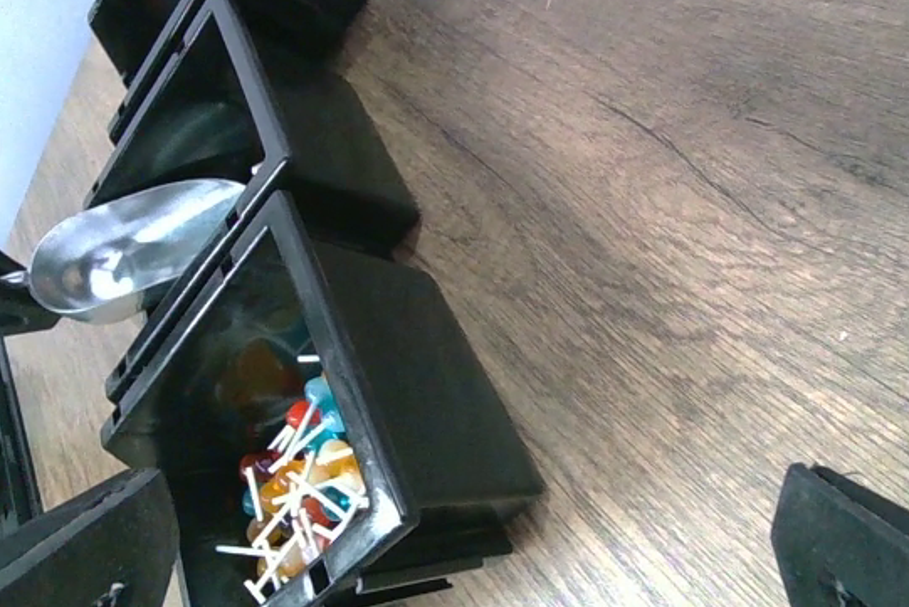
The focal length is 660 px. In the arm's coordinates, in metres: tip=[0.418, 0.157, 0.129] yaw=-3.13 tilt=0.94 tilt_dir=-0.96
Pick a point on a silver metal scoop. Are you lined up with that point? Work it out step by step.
Silver metal scoop: at (118, 253)
Spot straight below the gripper: (728, 490)
Gap right in the picture ~ -0.277 m
Gap up in the picture ~ 0.111 m
Picture right, in the arm's axes = (cos(yaw), sin(yaw)) = (cos(-3.13), sin(-3.13)) = (-1.000, -0.012)
Picture up, in the arm's axes = (-sin(yaw), cos(yaw)) = (0.012, -1.000)
Move = gap right * picture right + gap up * picture up = -0.277 * (-1.000, -0.012) + 0.111 * (0.012, -1.000) = (0.278, -0.108) m
New position = tip + move = (0.418, 0.157) + (0.278, -0.108) = (0.696, 0.049) m
Length of the move = sqrt(0.278**2 + (-0.108)**2) = 0.298 m
Lined up (within 0.02 m)? 0.298 >= 0.02, so no
